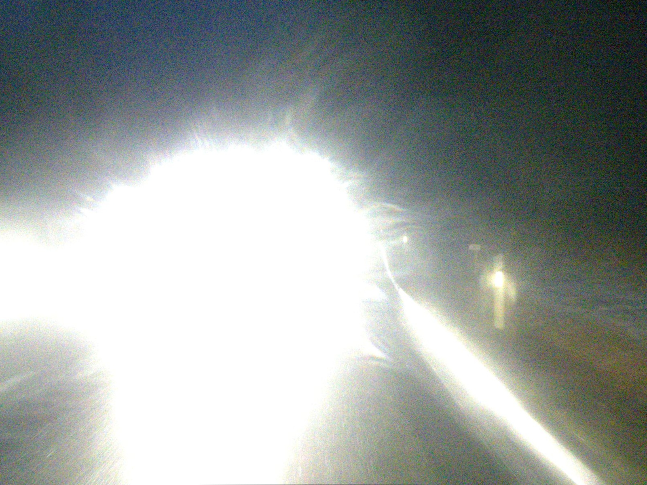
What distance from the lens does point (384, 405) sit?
449 inches

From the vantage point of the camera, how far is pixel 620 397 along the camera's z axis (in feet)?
36.8

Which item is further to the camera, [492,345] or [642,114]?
[642,114]

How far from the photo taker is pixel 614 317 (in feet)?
56.4

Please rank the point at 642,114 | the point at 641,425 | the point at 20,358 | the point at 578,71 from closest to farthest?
the point at 641,425 → the point at 20,358 → the point at 642,114 → the point at 578,71

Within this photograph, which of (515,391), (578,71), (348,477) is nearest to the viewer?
(348,477)

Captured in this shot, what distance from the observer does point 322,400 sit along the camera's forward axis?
462 inches

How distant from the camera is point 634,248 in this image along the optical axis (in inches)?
1041

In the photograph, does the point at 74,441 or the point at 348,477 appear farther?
the point at 74,441

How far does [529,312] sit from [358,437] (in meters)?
11.2

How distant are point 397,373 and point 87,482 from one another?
21.5 ft

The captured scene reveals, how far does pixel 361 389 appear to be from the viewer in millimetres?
12671

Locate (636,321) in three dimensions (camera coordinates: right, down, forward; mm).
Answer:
(3671, 920, 16305)

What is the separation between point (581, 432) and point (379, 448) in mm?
1342

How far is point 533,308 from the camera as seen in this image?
842 inches

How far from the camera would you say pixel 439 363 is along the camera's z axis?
573 inches

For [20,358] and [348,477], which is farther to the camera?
[20,358]

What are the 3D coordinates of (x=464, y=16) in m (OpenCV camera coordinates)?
(4.39, -6.98, 43.09)

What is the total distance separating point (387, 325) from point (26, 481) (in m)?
12.4

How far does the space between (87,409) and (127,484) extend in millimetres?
2930

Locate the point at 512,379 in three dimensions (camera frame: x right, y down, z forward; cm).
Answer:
(166, 120, 1221)

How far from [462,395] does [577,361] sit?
2221 mm

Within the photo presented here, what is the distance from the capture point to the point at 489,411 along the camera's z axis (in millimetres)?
11163
